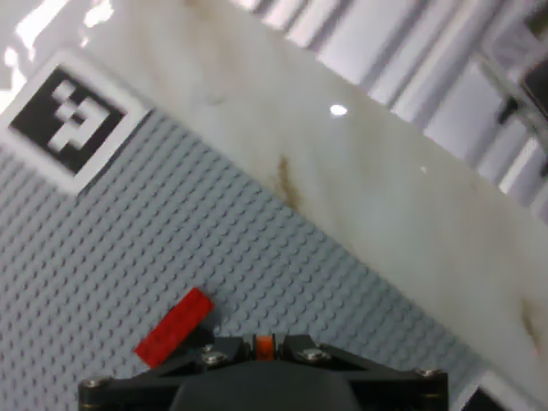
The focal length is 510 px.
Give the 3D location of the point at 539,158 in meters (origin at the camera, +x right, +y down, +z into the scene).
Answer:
(0.165, -0.030, 0.323)

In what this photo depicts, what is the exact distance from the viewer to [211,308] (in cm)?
29.5

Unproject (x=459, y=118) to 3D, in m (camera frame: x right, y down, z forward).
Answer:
(0.114, -0.054, 0.317)

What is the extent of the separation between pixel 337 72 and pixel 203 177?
102 millimetres

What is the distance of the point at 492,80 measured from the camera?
320 mm

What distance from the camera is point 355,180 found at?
0.309 metres

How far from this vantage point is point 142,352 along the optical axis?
0.287m

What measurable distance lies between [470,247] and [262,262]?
129mm

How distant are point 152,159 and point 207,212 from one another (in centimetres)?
4.4

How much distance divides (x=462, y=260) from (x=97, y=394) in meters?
0.253

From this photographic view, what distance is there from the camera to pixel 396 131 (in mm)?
312

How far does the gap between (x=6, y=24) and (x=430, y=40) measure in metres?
0.249

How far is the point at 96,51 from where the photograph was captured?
0.967 ft

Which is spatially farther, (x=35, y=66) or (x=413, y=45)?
(x=413, y=45)

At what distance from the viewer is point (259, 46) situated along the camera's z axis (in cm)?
30.4

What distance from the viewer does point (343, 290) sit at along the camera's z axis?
30.8 cm

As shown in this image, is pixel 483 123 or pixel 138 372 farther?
pixel 483 123

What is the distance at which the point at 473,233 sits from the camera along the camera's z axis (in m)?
0.317

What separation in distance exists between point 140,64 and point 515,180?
0.237 m

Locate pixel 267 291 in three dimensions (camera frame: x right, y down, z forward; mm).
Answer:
(-4, 51, 304)
